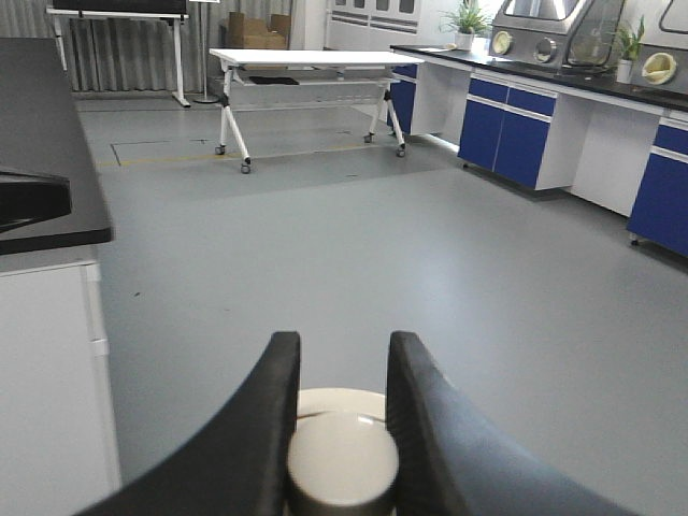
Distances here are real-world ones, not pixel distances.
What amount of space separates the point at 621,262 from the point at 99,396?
8.136 feet

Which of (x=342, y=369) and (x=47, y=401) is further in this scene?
(x=342, y=369)

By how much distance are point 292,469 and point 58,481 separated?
1.177 meters

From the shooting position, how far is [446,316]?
210.6 centimetres

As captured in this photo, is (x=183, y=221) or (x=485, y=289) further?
(x=183, y=221)

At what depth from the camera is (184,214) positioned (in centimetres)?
286.8

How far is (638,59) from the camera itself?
278.2 centimetres

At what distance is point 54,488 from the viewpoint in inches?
40.94

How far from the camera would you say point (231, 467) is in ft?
0.254

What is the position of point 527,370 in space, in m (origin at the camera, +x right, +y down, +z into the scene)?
(0.626, 0.452, 1.818)

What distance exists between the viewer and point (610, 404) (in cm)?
167.8

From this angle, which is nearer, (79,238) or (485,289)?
(79,238)

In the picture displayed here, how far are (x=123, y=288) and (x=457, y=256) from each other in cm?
151.7

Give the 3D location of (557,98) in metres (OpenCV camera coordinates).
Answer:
(1.249, -0.813, 3.128)

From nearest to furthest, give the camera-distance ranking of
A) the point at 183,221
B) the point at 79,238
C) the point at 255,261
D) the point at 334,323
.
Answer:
the point at 79,238 < the point at 334,323 < the point at 255,261 < the point at 183,221

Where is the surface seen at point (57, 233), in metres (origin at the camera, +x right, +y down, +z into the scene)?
(-0.446, -0.006, 0.840)

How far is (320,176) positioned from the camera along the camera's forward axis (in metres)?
3.589

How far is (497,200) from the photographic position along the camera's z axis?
11.090ft

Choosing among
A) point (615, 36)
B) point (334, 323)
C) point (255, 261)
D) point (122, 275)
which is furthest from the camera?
point (615, 36)

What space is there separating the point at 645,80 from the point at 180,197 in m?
2.581

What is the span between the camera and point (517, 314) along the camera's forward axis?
2.153 metres

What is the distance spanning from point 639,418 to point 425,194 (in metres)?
1.991

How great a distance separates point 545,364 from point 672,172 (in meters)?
1.388
